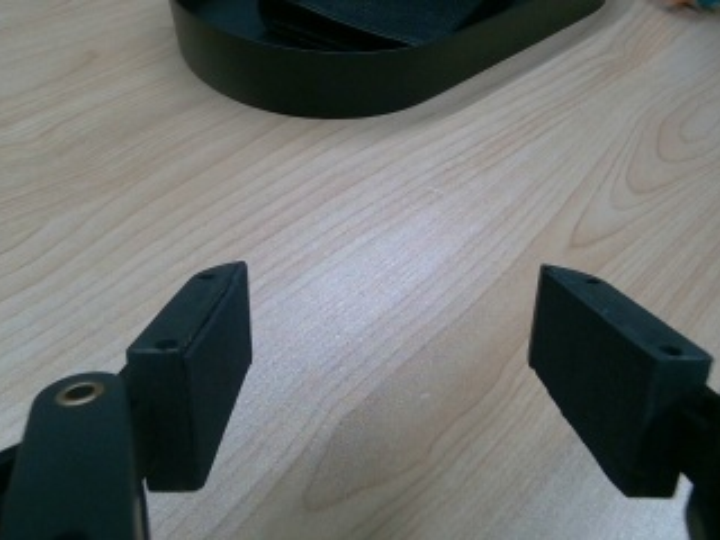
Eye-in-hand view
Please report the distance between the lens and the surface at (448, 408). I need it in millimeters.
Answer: Roughly 139 millimeters.
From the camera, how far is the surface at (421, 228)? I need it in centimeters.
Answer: 18.0 centimeters or so.
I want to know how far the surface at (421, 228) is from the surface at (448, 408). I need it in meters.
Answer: Estimated: 0.068 meters.
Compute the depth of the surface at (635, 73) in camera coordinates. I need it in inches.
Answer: Looks like 10.2 inches.
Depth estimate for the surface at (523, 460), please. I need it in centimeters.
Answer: Close to 13.2 centimeters.
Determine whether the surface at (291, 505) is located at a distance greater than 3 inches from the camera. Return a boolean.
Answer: true
